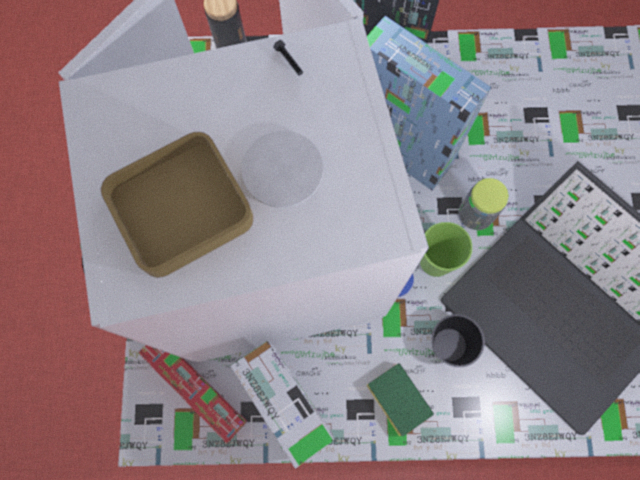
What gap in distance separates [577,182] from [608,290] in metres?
0.230

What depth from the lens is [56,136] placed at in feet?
6.637

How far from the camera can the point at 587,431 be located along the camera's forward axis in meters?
1.028

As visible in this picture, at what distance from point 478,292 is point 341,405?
0.314 m

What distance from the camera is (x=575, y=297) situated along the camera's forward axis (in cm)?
108.6

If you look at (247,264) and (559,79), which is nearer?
(247,264)

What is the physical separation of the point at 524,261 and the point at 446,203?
17.6 cm

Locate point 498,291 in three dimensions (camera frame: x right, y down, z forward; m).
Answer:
(0.319, 0.092, 1.092)

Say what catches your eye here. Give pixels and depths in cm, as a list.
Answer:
- bolt (287, 56): 68.3 cm

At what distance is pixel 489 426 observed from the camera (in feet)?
3.419

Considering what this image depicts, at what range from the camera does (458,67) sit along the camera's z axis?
2.882ft

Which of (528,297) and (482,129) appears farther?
(482,129)

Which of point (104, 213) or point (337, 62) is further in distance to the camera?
point (337, 62)

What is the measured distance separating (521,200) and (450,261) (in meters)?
0.184

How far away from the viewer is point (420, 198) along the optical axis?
3.781ft

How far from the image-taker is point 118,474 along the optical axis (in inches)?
68.53

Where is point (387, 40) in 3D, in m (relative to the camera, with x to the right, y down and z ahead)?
(0.098, -0.291, 0.892)

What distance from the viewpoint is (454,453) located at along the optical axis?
3.383 feet
